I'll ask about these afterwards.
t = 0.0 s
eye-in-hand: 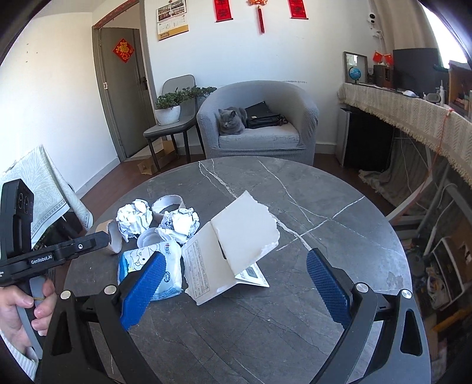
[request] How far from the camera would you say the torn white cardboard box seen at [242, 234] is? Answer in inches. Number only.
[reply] 5.8
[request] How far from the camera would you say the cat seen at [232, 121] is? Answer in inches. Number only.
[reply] 37.4
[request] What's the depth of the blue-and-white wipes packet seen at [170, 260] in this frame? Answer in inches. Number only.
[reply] 6.4
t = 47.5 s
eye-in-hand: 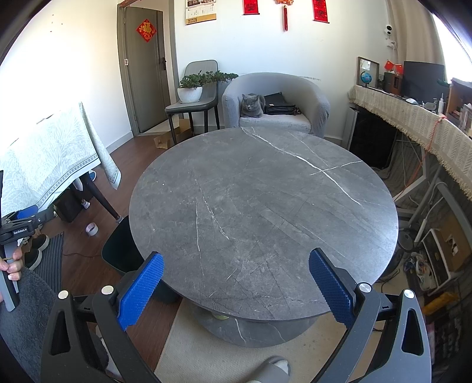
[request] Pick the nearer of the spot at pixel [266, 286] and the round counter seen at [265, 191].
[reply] spot at pixel [266, 286]
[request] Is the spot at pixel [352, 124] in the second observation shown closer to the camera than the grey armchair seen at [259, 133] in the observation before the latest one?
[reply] no
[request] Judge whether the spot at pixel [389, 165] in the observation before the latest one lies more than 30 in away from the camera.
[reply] yes
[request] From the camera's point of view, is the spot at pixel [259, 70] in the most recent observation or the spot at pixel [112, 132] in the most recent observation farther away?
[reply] spot at pixel [112, 132] in the most recent observation
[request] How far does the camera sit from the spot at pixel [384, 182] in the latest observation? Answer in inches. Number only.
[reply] 44.2
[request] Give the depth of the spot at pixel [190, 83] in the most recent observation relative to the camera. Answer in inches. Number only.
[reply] 46.4
